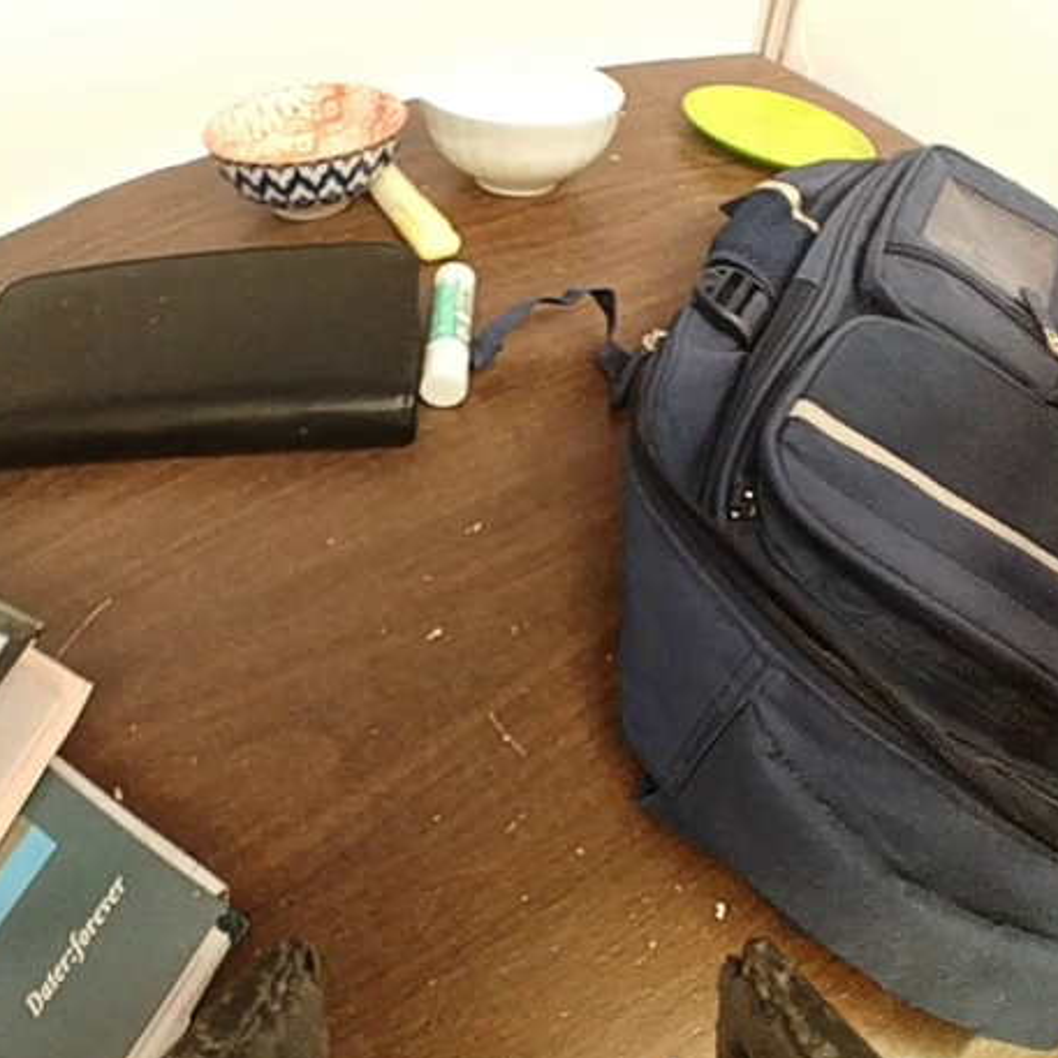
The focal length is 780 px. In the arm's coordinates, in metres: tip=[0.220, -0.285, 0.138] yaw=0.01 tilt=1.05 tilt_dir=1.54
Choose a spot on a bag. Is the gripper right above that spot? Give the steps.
Bag: at (934, 452)
Spot straight below the gripper: (484, 1030)
Offset right in the picture ≈ 0.149 m
Offset up in the picture ≈ 0.171 m
Picture right, in the arm's axes = (cos(yaw), sin(yaw)) = (cos(0.01), sin(0.01)) = (1.000, 0.010)
Picture up, in the arm's axes = (-sin(yaw), cos(yaw)) = (-0.010, 1.000)
Move = offset right × picture right + offset up × picture up = 0.149 × (1.000, 0.010) + 0.171 × (-0.010, 1.000) = (0.147, 0.172) m
New position = tip + move = (0.220, -0.285) + (0.147, 0.172) = (0.367, -0.113) m
Distance to move = √(0.147² + 0.172²) = 0.226 m
Lined up (within 0.02 m)? 0.226 ≥ 0.02, so no
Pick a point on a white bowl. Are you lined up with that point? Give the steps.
White bowl: at (522, 133)
Spot straight below the gripper: (484, 1030)
Offset right in the picture ≈ 0.002 m
Offset up in the picture ≈ 0.399 m
Picture right, in the arm's axes = (cos(yaw), sin(yaw)) = (cos(0.01), sin(0.01)) = (1.000, 0.010)
Picture up, in the arm's axes = (-sin(yaw), cos(yaw)) = (-0.010, 1.000)
Move = offset right × picture right + offset up × picture up = 0.002 × (1.000, 0.010) + 0.399 × (-0.010, 1.000) = (-0.002, 0.399) m
New position = tip + move = (0.220, -0.285) + (-0.002, 0.399) = (0.218, 0.114) m
Distance to move = √((-0.002)² + 0.399²) = 0.399 m
Lined up (within 0.02 m)? 0.399 ≥ 0.02, so no
